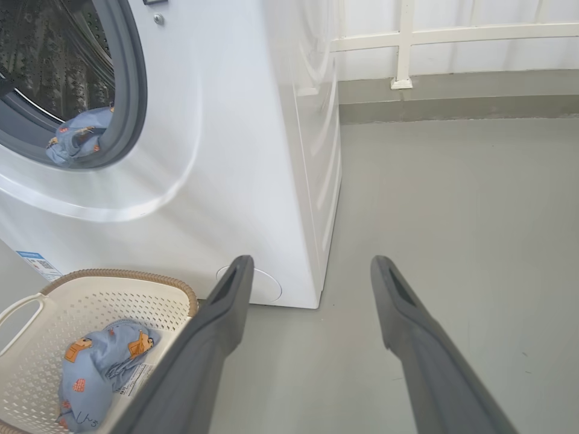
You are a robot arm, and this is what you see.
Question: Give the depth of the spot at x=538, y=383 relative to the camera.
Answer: I'd say 362 mm.

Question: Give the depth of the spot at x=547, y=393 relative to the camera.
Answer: I'd say 351 mm.

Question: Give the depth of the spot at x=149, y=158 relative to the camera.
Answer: I'd say 353 mm.

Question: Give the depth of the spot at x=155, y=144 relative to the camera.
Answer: I'd say 337 mm.

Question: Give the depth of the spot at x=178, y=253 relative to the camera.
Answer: I'd say 446 mm.

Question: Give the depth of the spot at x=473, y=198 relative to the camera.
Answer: I'd say 636 mm.

